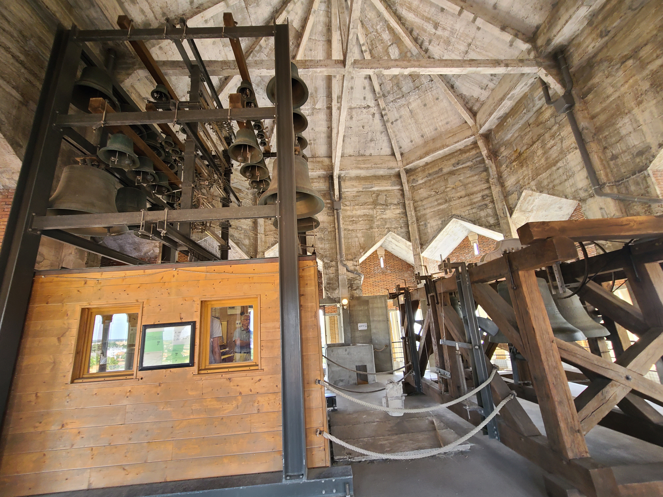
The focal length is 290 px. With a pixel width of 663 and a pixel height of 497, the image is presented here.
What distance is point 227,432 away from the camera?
2.69 metres

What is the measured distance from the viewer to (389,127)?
10.4 meters

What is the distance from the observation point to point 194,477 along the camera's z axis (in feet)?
8.52

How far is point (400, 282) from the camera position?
556 inches

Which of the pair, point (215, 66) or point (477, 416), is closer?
point (477, 416)

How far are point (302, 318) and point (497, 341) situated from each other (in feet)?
9.02

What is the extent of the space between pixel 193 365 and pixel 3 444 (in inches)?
67.2

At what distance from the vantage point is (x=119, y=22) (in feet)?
12.0

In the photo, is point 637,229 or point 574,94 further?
point 574,94

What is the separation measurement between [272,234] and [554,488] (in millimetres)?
9506

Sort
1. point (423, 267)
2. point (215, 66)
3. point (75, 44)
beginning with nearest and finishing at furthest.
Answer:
point (75, 44) → point (215, 66) → point (423, 267)

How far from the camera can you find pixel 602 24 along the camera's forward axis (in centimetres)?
562

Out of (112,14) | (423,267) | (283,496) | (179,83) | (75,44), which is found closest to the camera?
(283,496)

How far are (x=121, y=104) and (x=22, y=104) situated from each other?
122 cm

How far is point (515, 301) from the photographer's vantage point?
2984 mm

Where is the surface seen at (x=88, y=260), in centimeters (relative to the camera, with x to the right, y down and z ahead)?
(-415, 21, 496)

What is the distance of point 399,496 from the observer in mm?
2734

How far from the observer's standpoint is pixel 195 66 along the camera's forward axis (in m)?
4.60

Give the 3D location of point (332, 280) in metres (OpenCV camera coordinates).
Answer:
(0.02, 1.13, 10.28)

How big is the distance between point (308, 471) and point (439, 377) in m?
3.41

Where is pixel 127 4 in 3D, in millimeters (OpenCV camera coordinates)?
(-3650, -4381, 5211)

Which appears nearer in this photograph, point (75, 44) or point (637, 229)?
point (637, 229)

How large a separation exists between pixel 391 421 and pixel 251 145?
4618 millimetres
